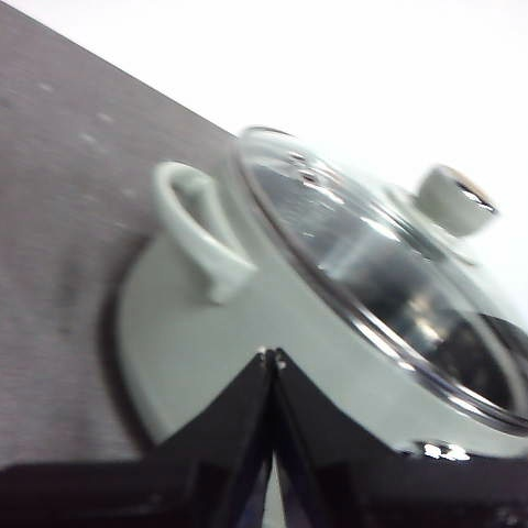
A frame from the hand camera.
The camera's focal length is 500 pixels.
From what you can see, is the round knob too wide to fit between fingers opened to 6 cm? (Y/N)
N.
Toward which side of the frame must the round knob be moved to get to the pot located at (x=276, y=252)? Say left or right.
left
